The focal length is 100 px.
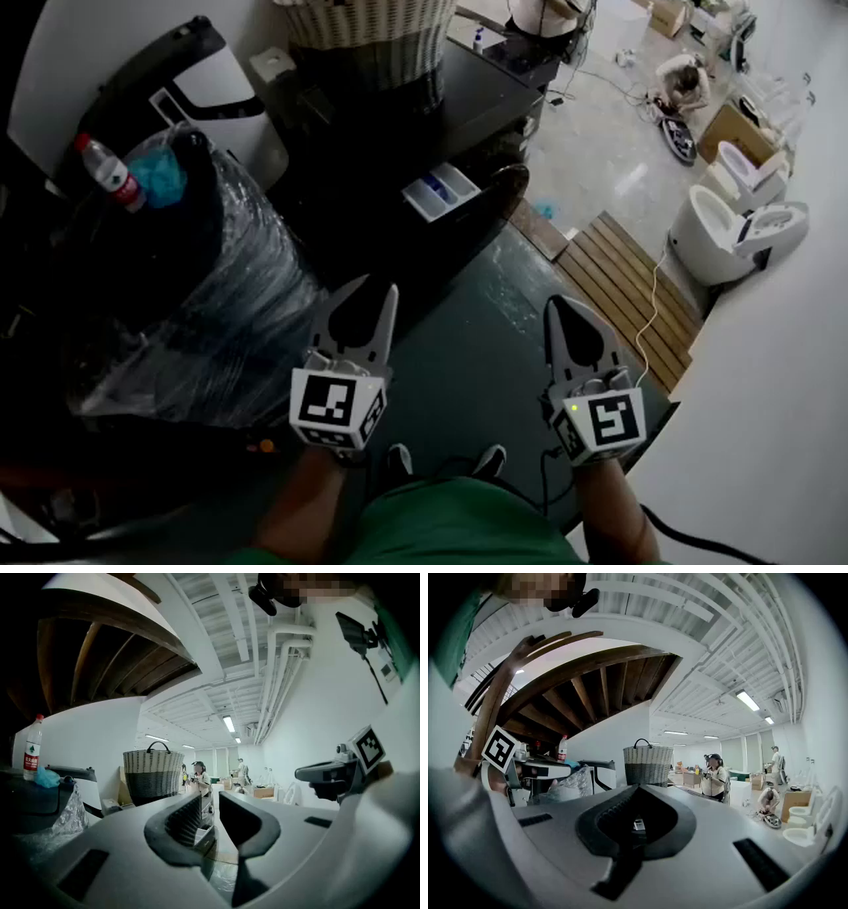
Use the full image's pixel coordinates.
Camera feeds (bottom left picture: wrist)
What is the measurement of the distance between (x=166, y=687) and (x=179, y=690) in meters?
0.251

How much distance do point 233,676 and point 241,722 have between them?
2.354 m

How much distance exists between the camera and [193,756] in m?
5.600

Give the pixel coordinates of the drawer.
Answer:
(205, 834)

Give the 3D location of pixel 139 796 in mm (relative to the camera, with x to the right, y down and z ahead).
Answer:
(-418, 330, 479)

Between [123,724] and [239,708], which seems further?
[239,708]

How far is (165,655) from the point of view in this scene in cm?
79.4

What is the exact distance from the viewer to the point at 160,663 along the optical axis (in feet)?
2.868

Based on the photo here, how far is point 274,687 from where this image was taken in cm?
129.1

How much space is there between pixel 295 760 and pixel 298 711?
94.1 centimetres

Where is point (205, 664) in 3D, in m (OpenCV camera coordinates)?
(-0.040, -0.974, 1.072)

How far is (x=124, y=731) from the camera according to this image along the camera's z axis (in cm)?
135.6

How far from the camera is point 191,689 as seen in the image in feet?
5.056

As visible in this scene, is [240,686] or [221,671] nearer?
[221,671]

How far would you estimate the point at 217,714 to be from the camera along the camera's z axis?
2473 mm

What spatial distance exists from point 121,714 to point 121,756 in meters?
0.689

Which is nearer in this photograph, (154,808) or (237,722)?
(154,808)

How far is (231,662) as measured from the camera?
116.0 cm
